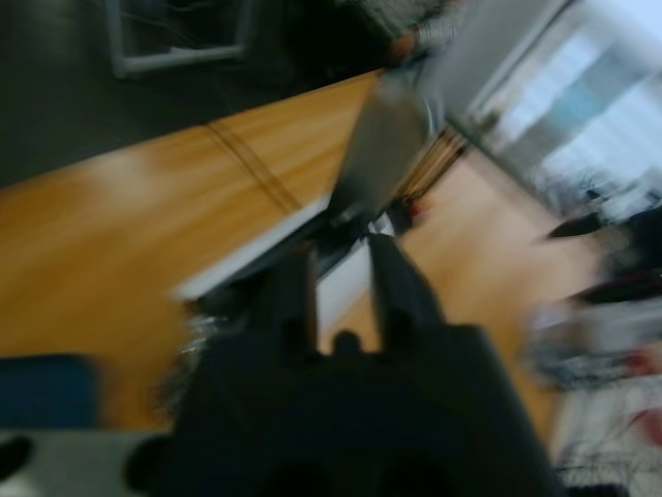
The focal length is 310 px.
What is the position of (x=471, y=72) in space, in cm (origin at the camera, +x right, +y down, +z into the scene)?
(83.1, -121.8, 190.8)

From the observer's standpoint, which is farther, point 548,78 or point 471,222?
point 548,78

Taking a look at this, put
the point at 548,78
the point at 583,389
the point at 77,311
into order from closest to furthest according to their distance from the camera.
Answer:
the point at 77,311 → the point at 583,389 → the point at 548,78

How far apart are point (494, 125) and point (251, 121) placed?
2012mm

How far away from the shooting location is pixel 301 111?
692 mm

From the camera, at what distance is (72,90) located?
1.33 metres

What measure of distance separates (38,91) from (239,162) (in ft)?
4.68

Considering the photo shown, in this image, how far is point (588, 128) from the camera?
177.7 centimetres

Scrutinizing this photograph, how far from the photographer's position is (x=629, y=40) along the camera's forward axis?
1471 millimetres

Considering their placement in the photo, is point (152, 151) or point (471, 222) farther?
point (471, 222)

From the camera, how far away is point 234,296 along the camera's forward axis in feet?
0.73

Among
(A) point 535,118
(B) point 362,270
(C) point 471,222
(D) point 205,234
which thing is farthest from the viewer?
(A) point 535,118

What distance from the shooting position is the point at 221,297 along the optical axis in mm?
220

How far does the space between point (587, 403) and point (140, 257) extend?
2.598 feet

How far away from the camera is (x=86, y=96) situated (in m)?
1.34

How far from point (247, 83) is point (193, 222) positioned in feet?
5.55

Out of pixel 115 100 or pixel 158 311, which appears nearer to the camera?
pixel 158 311

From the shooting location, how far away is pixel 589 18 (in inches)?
59.55

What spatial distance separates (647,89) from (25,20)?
3175 mm

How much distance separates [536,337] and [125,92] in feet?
6.21

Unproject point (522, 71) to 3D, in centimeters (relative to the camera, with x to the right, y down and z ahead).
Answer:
(110.5, -117.3, 181.7)

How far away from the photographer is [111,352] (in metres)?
0.36

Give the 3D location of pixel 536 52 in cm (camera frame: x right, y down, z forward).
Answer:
(113.3, -123.3, 172.5)
